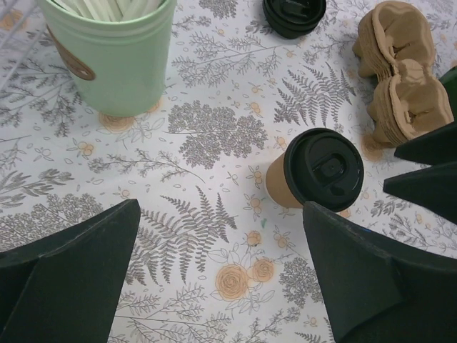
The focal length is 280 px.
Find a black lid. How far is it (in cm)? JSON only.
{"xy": [293, 18], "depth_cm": 40.8}
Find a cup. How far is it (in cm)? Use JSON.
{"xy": [115, 60], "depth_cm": 22.8}
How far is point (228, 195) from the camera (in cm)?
34.8
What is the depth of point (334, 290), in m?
0.109
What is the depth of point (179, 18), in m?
0.381
